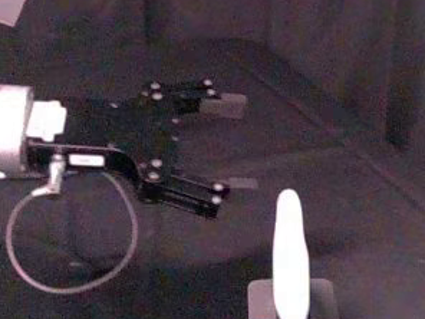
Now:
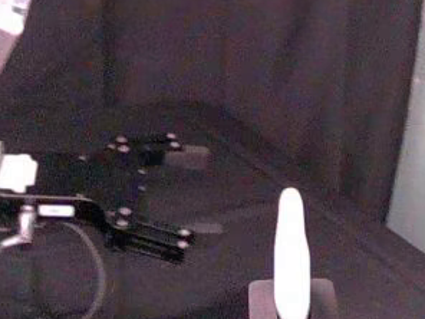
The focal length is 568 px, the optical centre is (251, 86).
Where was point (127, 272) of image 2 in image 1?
[162, 220]
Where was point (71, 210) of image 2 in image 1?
[101, 160]
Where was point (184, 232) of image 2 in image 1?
[218, 186]
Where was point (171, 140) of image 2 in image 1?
[208, 87]
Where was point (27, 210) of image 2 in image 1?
[57, 159]
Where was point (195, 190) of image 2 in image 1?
[236, 132]
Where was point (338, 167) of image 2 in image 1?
[385, 108]
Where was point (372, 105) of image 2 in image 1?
[424, 45]
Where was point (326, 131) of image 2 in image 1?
[374, 71]
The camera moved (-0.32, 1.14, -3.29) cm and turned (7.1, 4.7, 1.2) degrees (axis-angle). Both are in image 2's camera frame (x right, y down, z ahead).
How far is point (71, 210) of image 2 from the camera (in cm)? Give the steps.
Same point in image 1: (101, 160)
Lens distortion: small
With the camera's turn undone = (101, 160) rotated by (-7.1, -4.7, -1.2) degrees = (48, 240)
Parallax in y = 240 - 210 = 30 px
Pixels from centre = 240 - 86 = 154 px
Depth = (focal length · move down - pixels from centre · move ahead) / parallax = (568 · 1.14 - 154 · (-3.29)) / 30 = (647.52 - (-506.66)) / 30 = 1154.18 / 30 = 38.5 cm
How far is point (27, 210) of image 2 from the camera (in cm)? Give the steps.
Same point in image 1: (57, 159)
Lens distortion: small
With the camera's turn undone = (57, 159) rotated by (-7.1, -4.7, -1.2) degrees = (0, 241)
Parallax in y = 241 - 210 = 31 px
Pixels from centre = 241 - 86 = 155 px
Depth = (focal length · move down - pixels from centre · move ahead) / parallax = (568 · 1.14 - 155 · (-3.29)) / 31 = (647.52 - (-509.95)) / 31 = 1157.47 / 31 = 37.3 cm
